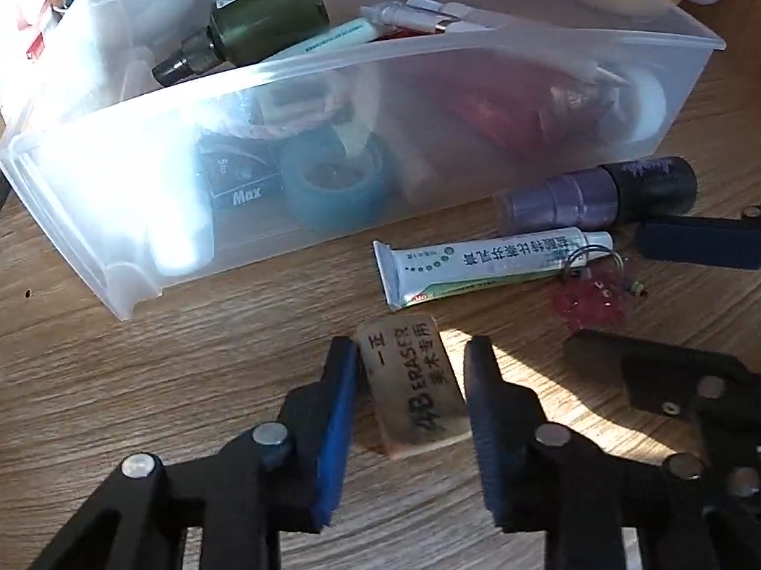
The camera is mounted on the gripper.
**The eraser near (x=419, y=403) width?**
0.9 inches

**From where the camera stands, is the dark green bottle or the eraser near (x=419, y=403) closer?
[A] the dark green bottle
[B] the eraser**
B

